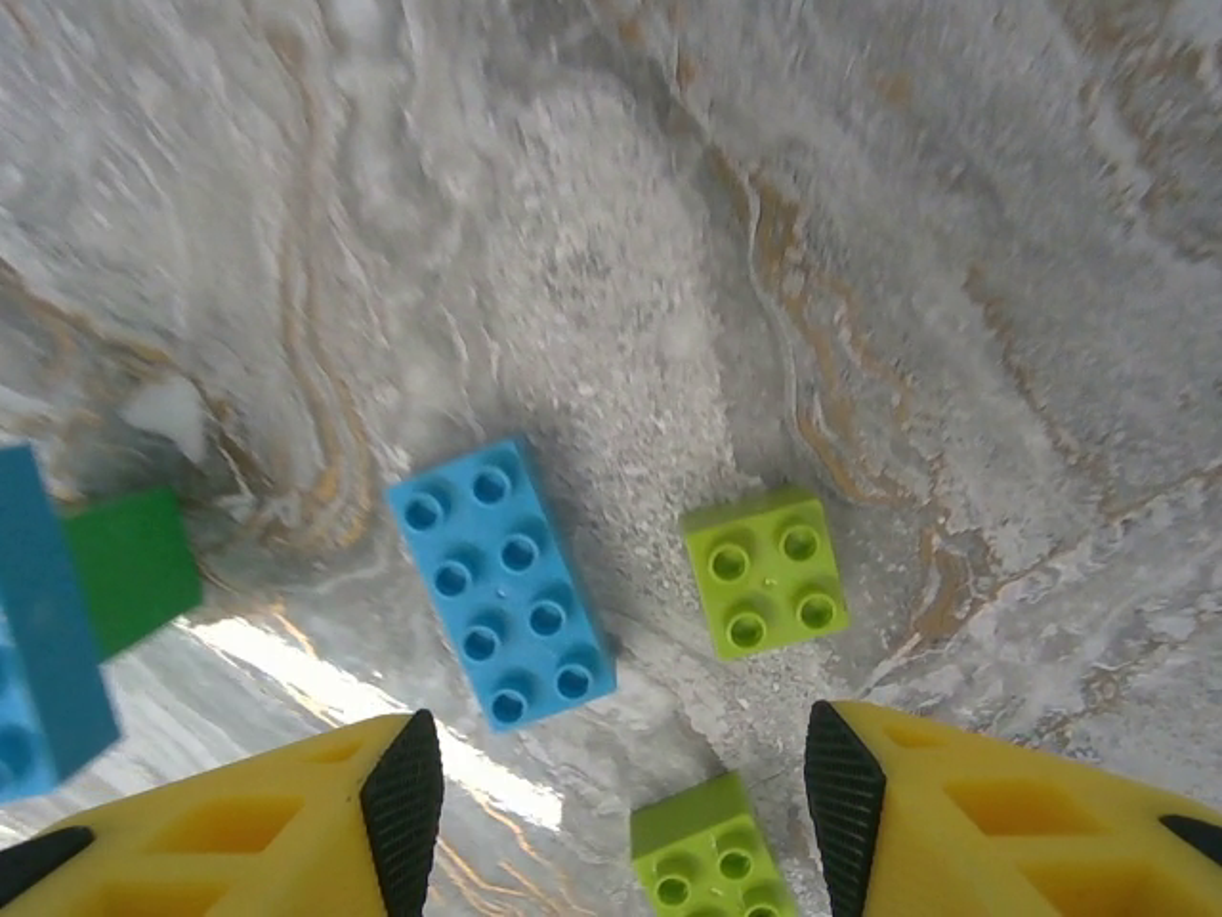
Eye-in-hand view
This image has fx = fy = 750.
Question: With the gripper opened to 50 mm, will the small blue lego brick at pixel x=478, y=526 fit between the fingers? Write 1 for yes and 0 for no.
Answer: 1

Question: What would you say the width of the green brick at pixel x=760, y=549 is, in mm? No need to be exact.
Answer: 31 mm.

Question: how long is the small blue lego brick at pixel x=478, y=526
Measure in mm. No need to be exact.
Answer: 63 mm.

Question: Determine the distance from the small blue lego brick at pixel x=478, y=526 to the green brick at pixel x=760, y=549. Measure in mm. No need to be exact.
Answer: 64 mm.

